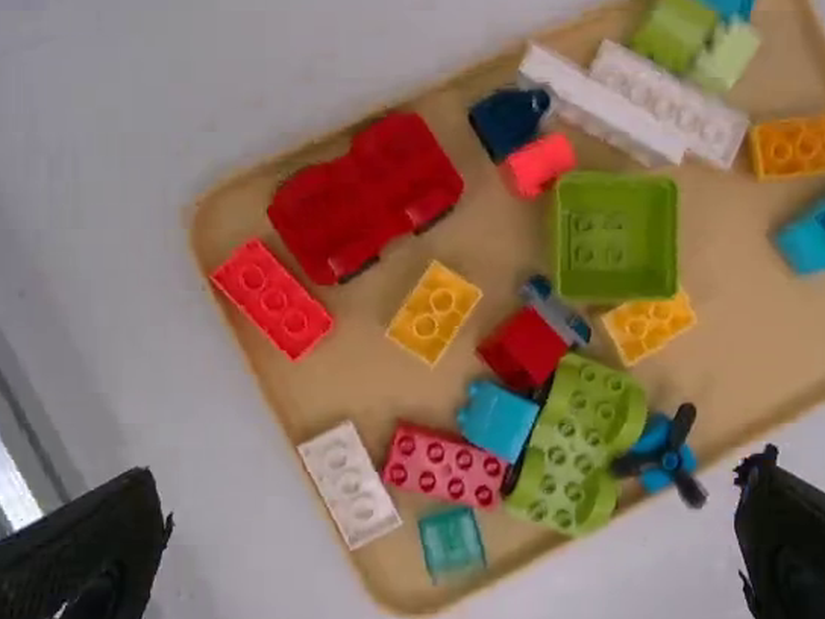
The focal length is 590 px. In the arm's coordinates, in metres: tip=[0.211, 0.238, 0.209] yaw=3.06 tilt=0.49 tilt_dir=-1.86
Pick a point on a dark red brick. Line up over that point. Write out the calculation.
Dark red brick: at (443, 463)
Where the gripper would land: (405, 354)
Offset right in the picture ~ 0.020 m
Offset up in the picture ~ -0.057 m
Picture right, in the arm's axes = (cos(yaw), sin(yaw)) = (cos(3.06), sin(3.06)) = (-0.997, 0.082)
Picture up, in the arm's axes = (-sin(yaw), cos(yaw)) = (-0.082, -0.997)
Move = offset right * picture right + offset up * picture up = 0.020 * (-0.997, 0.082) + (-0.057) * (-0.082, -0.997) = (-0.015, 0.058) m
Target = tip + move = (0.211, 0.238) + (-0.015, 0.058) = (0.196, 0.296) m
Distance to move = sqrt((-0.015)**2 + 0.058**2) = 0.060 m
Lined up before moving (within 0.02 m)? 0.060 >= 0.02, so no
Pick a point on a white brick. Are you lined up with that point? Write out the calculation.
White brick: at (348, 486)
Where the gripper would land: (405, 354)
Offset right in the picture ~ -0.032 m
Offset up in the picture ~ -0.069 m
Picture right, in the arm's axes = (cos(yaw), sin(yaw)) = (cos(3.06), sin(3.06)) = (-0.997, 0.082)
Picture up, in the arm's axes = (-sin(yaw), cos(yaw)) = (-0.082, -0.997)
Move = offset right * picture right + offset up * picture up = -0.032 * (-0.997, 0.082) + (-0.069) * (-0.082, -0.997) = (0.038, 0.066) m
Target = tip + move = (0.211, 0.238) + (0.038, 0.066) = (0.249, 0.304) m
Distance to move = sqrt(0.038**2 + 0.066**2) = 0.076 m
Lined up (within 0.02 m)? 0.076 >= 0.02, so no
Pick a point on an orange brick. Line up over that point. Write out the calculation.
Orange brick: at (807, 146)
Where the gripper would land: (405, 354)
Offset right in the picture ~ 0.227 m
Offset up in the picture ~ 0.117 m
Picture right, in the arm's axes = (cos(yaw), sin(yaw)) = (cos(3.06), sin(3.06)) = (-0.997, 0.082)
Picture up, in the arm's axes = (-sin(yaw), cos(yaw)) = (-0.082, -0.997)
Move = offset right * picture right + offset up * picture up = 0.227 * (-0.997, 0.082) + 0.117 * (-0.082, -0.997) = (-0.236, -0.098) m
Target = tip + move = (0.211, 0.238) + (-0.236, -0.098) = (-0.025, 0.140) m
Distance to move = sqrt((-0.236)**2 + (-0.098)**2) = 0.256 m
Lined up before moving (within 0.02 m)? 0.256 >= 0.02, so no
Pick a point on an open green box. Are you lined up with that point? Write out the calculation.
Open green box: at (613, 238)
Where the gripper would land: (405, 354)
Offset right in the picture ~ 0.112 m
Offset up in the picture ~ 0.063 m
Picture right, in the arm's axes = (cos(yaw), sin(yaw)) = (cos(3.06), sin(3.06)) = (-0.997, 0.082)
Picture up, in the arm's axes = (-sin(yaw), cos(yaw)) = (-0.082, -0.997)
Move = offset right * picture right + offset up * picture up = 0.112 * (-0.997, 0.082) + 0.063 * (-0.082, -0.997) = (-0.117, -0.054) m
Target = tip + move = (0.211, 0.238) + (-0.117, -0.054) = (0.094, 0.184) m
Distance to move = sqrt((-0.117)**2 + (-0.054)**2) = 0.129 m
Lined up (within 0.02 m)? 0.129 >= 0.02, so no
